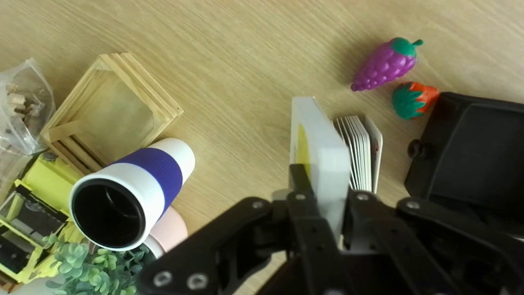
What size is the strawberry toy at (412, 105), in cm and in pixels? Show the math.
Real size ≈ 4.2 cm
Opposite edges: (409, 119), (418, 83)
Size in pixels = √((418 − 409)² + (119 − 83)²) = 37 px
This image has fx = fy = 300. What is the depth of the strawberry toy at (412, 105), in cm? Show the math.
Distance from the camera = focal length × real size / size in pixels = 300 × 4.2 / 37 = 34.1 cm
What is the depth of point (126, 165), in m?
0.32
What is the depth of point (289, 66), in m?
0.39
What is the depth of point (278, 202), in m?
0.13
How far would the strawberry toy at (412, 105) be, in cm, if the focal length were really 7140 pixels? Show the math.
Distance from the camera = focal length × real size / size in pixels = 7140 × 4.2 / 37 = 810.5 cm
